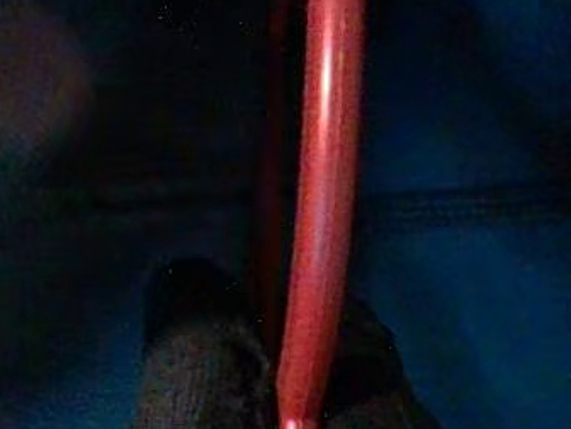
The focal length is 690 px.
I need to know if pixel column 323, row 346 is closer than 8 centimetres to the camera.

yes

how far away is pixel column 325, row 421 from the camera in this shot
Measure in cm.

Its depth is about 6.5 centimetres.

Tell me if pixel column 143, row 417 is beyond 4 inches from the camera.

no

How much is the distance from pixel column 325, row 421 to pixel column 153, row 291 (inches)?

Just about 1.2 inches.

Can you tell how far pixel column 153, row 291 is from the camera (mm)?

Roughly 84 millimetres from the viewpoint.

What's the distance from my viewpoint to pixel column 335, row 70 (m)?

Pixel column 335, row 70 sits about 0.061 metres away.

